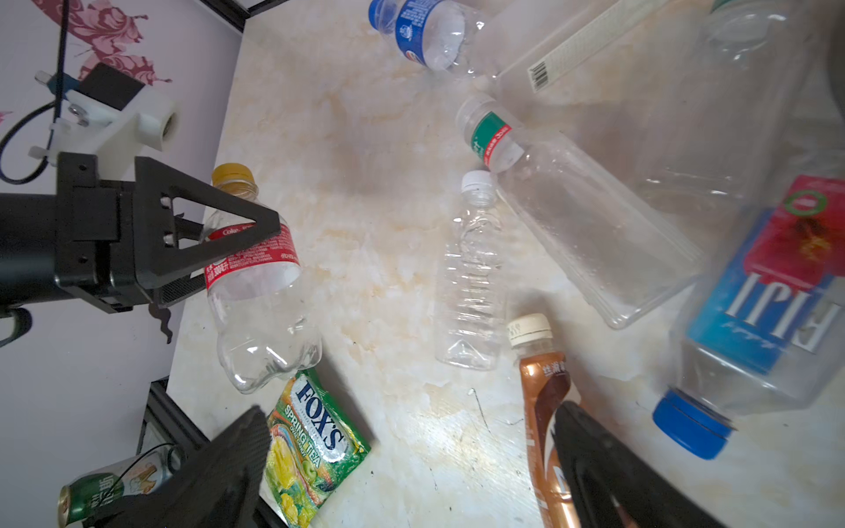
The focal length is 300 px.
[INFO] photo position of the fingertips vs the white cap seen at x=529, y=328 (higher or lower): Lower.
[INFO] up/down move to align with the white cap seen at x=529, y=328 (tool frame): Down by 6.1 centimeters.
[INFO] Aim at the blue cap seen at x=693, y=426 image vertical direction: Down.
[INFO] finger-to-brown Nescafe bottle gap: 15.0 centimeters.
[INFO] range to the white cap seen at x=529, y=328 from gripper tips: 15.6 centimeters.
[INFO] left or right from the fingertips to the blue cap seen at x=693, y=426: Right.
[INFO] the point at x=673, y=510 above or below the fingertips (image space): Below.
